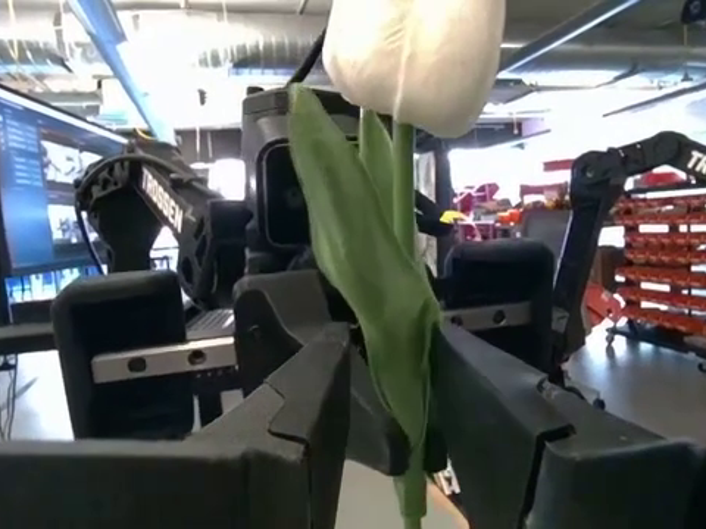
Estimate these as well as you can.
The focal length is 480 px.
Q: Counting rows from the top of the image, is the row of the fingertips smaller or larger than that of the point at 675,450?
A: smaller
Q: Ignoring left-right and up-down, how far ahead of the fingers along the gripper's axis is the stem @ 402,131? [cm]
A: 1.1
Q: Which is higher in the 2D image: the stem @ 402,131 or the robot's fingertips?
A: the stem @ 402,131
